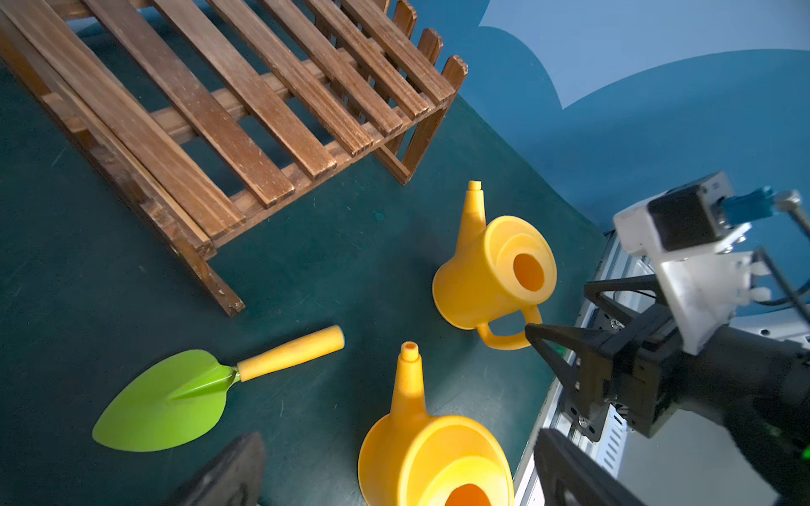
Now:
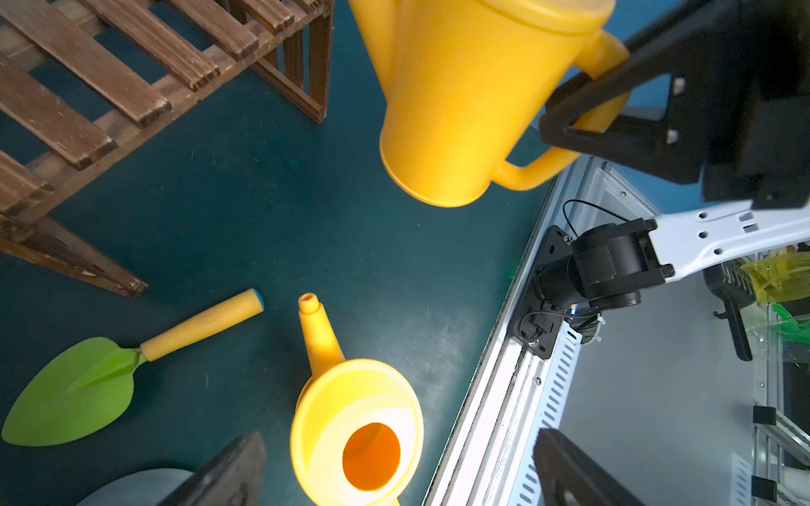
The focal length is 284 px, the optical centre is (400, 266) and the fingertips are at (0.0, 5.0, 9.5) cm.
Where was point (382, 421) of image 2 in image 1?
[477, 483]
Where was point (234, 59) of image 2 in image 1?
[382, 135]
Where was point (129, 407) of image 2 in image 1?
[216, 425]
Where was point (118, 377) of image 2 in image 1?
[213, 393]
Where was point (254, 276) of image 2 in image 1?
[335, 313]
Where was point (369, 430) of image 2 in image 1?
[465, 490]
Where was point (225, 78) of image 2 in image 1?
[372, 149]
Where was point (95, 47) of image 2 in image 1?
[289, 114]
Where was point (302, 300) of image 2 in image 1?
[405, 347]
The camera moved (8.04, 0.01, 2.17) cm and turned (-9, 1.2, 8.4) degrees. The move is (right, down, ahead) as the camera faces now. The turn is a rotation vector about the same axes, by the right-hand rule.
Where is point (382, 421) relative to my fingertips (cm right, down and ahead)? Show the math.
In image 1: (477, 483)
Lens distortion: small
Corrected for the turn = (477, 483) rotated by (9, -1.2, -8.4) degrees = (488, 407)
Parallax in x = 488 - 382 = 106 px
Pixels from centre = 488 - 400 = 88 px
Depth = (focal length × move right - pixels from centre × move ahead) / parallax = (284 × 8.04 - 88 × 2.17) / 106 = (2283.36 - 190.96) / 106 = 2092.4 / 106 = 19.7 cm
Right of the camera ≈ -1.3 cm
Down from the camera ≈ 10.0 cm
Offset = (right, down, depth) - fingertips = (-1.3, 10.0, 19.7) - (0.0, 5.0, 9.5) = (-1.3, 5.0, 10.2) cm
Is that point where the fingertips would close? no
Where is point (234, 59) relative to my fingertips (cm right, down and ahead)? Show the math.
In image 1: (382, 135)
Lens distortion: small
Corrected for the turn = (382, 135) rotated by (9, -1.2, -8.4) degrees = (350, 81)
Parallax in x = 350 - 234 = 116 px
Pixels from centre = 350 - 400 = -50 px
Depth = (focal length × move right - pixels from centre × move ahead) / parallax = (284 × 8.04 - (-50) × 2.17) / 116 = (2283.36 - (-108.5)) / 116 = 2391.86 / 116 = 20.6 cm
Right of the camera ≈ -12.1 cm
Down from the camera ≈ -14.1 cm
Offset = (right, down, depth) - fingertips = (-12.1, -14.1, 20.6) - (0.0, 5.0, 9.5) = (-12.1, -19.1, 11.1) cm
Is that point where the fingertips would close? no
